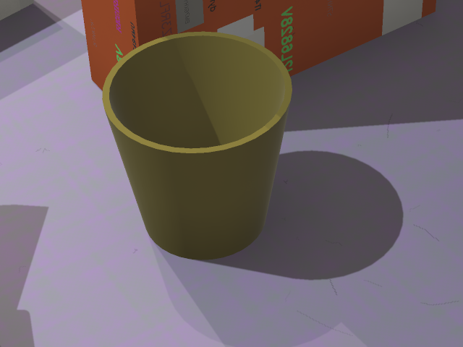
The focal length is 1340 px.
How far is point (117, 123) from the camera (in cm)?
56.3
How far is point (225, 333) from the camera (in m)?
0.578
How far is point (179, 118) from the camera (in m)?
0.627
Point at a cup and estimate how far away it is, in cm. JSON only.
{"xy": [200, 112], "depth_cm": 62.8}
